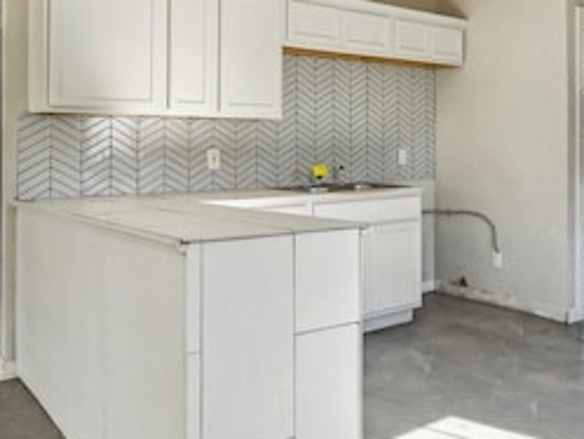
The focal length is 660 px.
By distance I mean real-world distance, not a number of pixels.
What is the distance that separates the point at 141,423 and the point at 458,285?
354 centimetres

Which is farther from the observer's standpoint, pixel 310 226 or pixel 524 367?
pixel 524 367

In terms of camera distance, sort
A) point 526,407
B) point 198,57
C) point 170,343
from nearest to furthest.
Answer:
1. point 170,343
2. point 526,407
3. point 198,57

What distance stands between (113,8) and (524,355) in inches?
115

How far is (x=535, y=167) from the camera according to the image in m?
4.50

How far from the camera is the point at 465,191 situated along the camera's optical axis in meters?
5.08

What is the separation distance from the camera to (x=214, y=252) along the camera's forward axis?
6.00ft

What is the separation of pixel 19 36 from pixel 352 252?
2.36 meters

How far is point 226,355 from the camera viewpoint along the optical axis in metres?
1.88

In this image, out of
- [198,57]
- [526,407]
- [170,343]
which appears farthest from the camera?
[198,57]

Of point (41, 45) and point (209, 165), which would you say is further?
point (209, 165)

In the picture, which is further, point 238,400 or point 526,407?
point 526,407

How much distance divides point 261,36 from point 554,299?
8.62ft

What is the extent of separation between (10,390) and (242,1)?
95.2 inches

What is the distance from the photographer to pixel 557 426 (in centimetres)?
282

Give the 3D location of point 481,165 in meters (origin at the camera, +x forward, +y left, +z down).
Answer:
(4.93, -1.46, -0.42)

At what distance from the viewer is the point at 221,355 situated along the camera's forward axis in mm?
1873

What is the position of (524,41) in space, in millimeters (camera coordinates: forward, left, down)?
(4527, -1665, -1280)

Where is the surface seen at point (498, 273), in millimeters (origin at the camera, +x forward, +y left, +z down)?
(4851, -1538, 384)

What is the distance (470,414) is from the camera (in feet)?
9.73

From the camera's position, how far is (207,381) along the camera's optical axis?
1.85 m

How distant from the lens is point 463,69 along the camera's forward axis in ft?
16.5

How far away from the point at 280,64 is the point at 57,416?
2.28m
